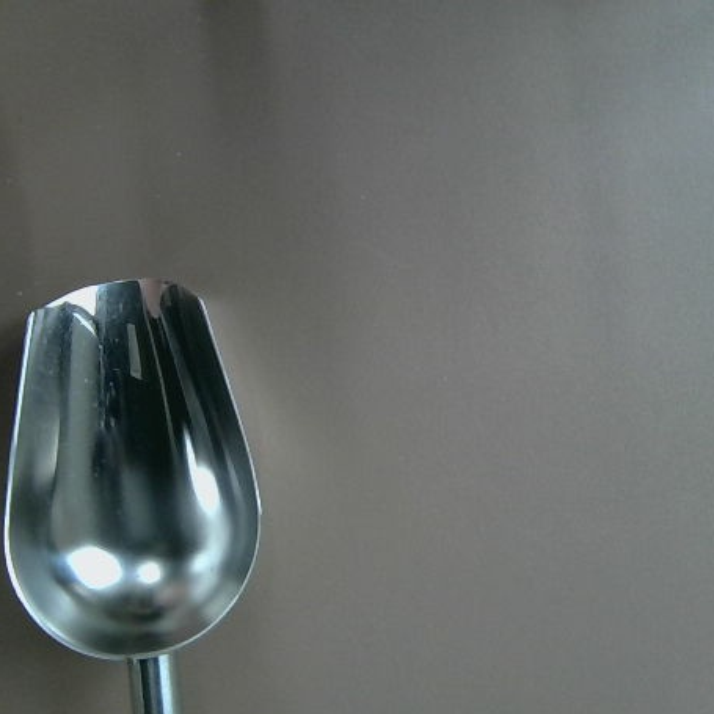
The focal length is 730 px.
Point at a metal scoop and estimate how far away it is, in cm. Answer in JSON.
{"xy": [134, 510], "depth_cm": 29.2}
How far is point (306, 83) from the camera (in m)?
0.31
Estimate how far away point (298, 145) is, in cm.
30.9
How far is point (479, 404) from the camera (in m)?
0.32
